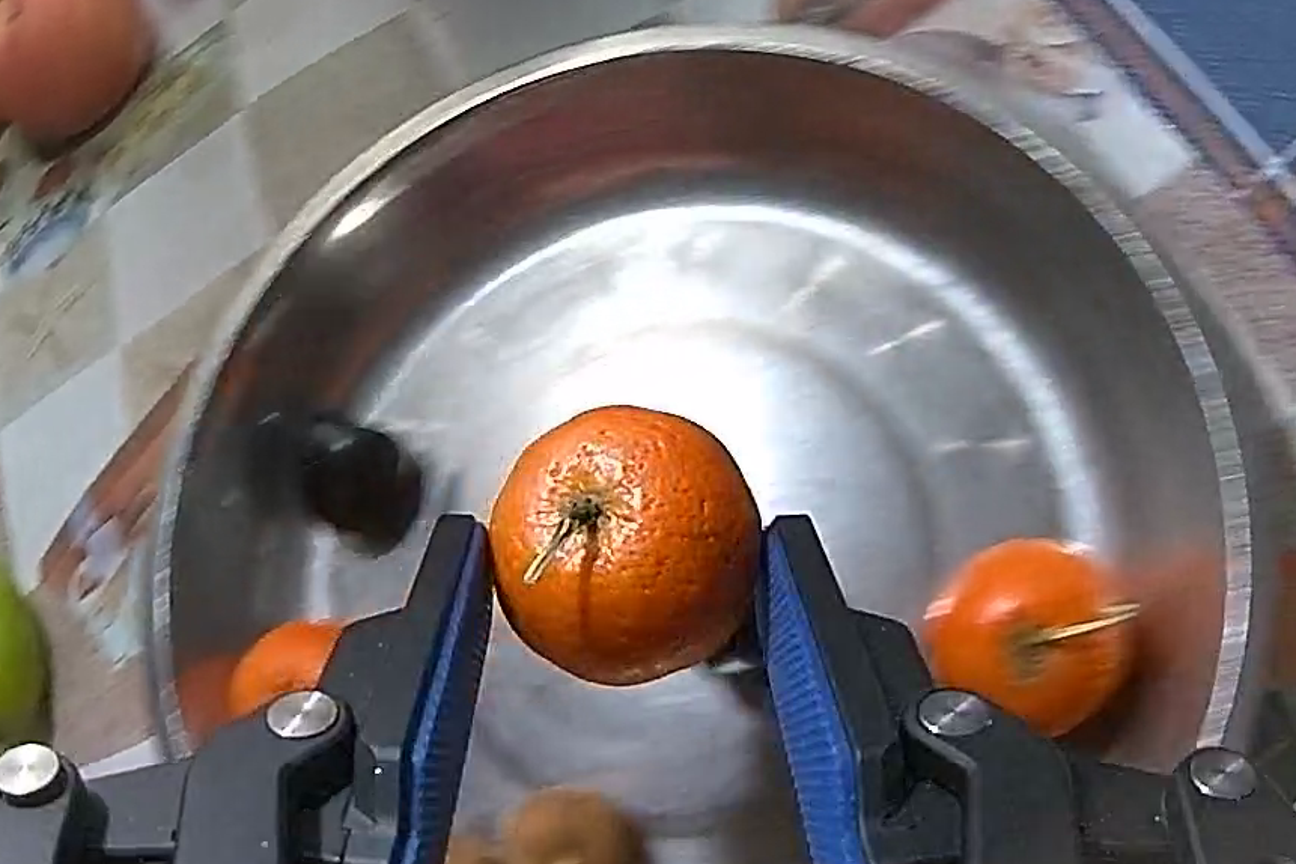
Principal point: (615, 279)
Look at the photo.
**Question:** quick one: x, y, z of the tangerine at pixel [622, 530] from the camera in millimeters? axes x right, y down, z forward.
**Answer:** [1, 27, 107]

